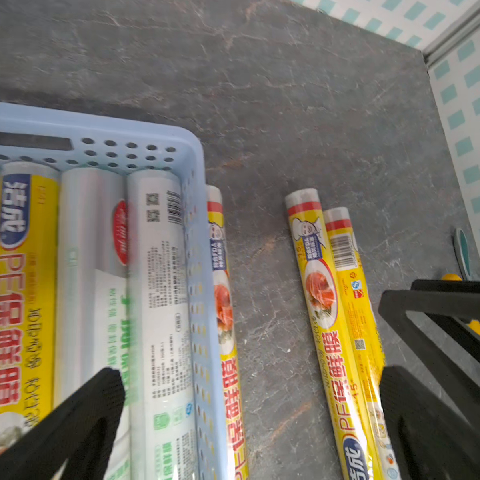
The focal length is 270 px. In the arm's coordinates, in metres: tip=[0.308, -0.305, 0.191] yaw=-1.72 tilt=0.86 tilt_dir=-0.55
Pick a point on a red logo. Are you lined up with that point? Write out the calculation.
Red logo: at (120, 212)
Where the gripper would land if it went straight down: (179, 351)
Offset right in the image ≈ -0.055 m
Offset up in the image ≈ 0.101 m
Image right, in the arm's axes = (cos(yaw), sin(yaw)) = (cos(-1.72), sin(-1.72)) = (-0.149, -0.989)
Image up, in the arm's axes = (-sin(yaw), cos(yaw)) = (0.989, -0.149)
Move = offset right × image right + offset up × image up = -0.055 × (-0.149, -0.989) + 0.101 × (0.989, -0.149) = (0.108, 0.039) m
Goal = tip + move = (0.308, -0.305) + (0.108, 0.039) = (0.416, -0.266) m
Length of the move = √(0.108² + 0.039²) = 0.115 m
Lined up (within 0.02 m)? 0.115 ≥ 0.02, so no
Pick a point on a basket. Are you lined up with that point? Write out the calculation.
Basket: at (66, 145)
Where the gripper would land if it went straight down: (179, 351)
Offset right in the image ≈ -0.096 m
Offset up in the image ≈ 0.138 m
Image right, in the arm's axes = (cos(yaw), sin(yaw)) = (cos(-1.72), sin(-1.72)) = (-0.149, -0.989)
Image up, in the arm's axes = (-sin(yaw), cos(yaw)) = (0.989, -0.149)
Move = offset right × image right + offset up × image up = -0.096 × (-0.149, -0.989) + 0.138 × (0.989, -0.149) = (0.151, 0.074) m
Goal = tip + move = (0.308, -0.305) + (0.151, 0.074) = (0.459, -0.231) m
Length of the move = √(0.151² + 0.074²) = 0.168 m
Lined up (within 0.02 m)? 0.168 ≥ 0.02, so no
